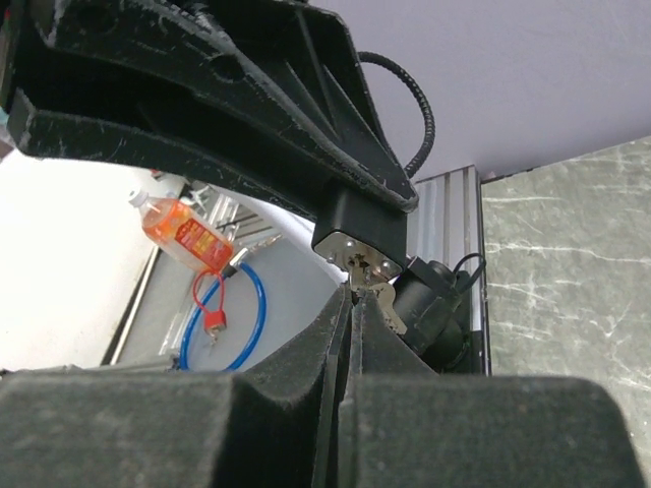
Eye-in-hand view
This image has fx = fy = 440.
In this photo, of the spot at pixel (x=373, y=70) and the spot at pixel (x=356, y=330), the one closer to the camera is the spot at pixel (x=356, y=330).
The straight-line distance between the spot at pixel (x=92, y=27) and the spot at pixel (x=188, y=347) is 72.0 cm.
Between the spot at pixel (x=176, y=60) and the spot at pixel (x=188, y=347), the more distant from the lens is the spot at pixel (x=188, y=347).
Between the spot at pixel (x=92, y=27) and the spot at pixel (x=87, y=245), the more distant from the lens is the spot at pixel (x=87, y=245).
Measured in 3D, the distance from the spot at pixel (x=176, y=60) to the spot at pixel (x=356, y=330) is 8.7 cm.
